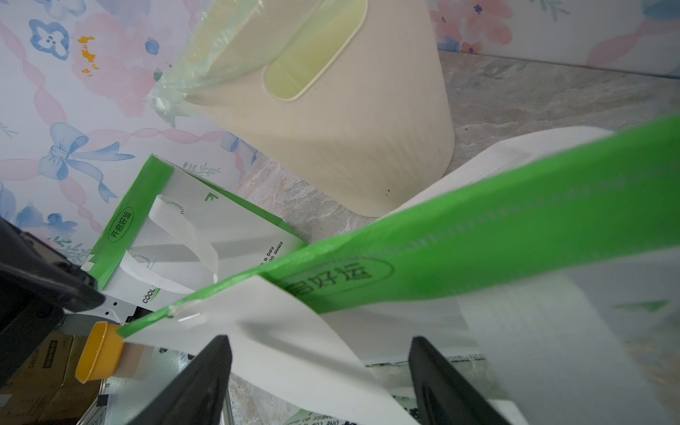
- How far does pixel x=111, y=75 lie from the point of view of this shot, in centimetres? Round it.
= 54
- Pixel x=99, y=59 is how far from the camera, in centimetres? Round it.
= 52
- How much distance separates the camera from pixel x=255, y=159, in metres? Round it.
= 0.81
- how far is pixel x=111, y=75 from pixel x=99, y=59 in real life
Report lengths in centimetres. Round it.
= 3
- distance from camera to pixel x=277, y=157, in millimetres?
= 273
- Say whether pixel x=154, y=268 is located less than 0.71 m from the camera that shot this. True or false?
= True.
